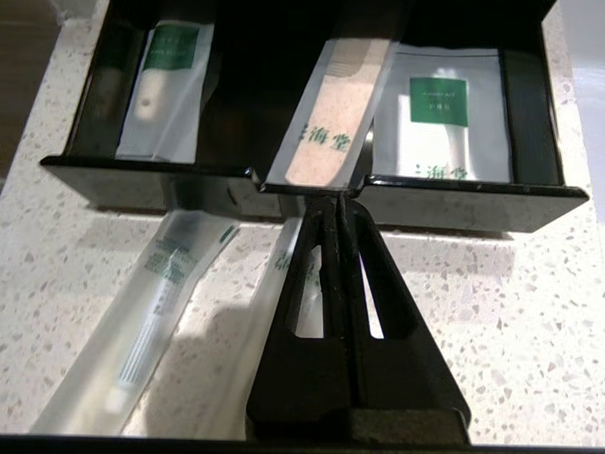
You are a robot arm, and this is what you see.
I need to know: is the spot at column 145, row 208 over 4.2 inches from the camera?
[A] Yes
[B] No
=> A
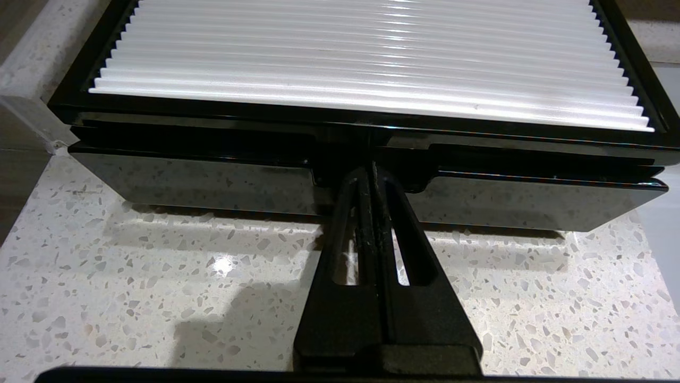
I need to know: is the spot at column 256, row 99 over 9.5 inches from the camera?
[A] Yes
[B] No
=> B
